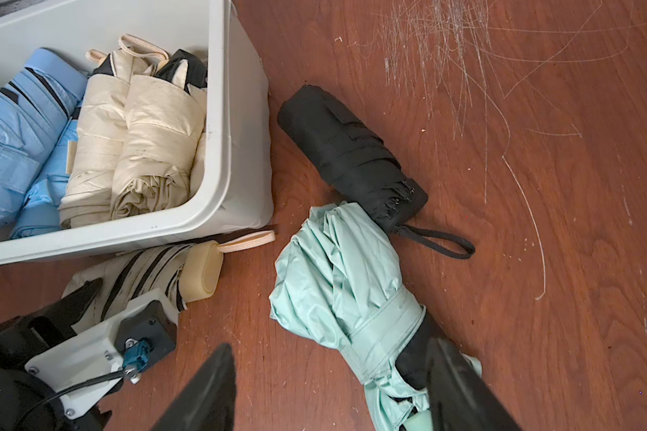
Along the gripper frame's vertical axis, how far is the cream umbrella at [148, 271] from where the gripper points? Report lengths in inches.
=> down: 5.4
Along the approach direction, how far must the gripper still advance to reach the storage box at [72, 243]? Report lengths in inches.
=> 4.7
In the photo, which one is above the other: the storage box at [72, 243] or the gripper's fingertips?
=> the storage box at [72, 243]
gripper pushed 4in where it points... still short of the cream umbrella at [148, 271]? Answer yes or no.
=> yes
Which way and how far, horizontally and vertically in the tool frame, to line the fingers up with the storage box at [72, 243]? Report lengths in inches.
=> left: 6.8; down: 2.2
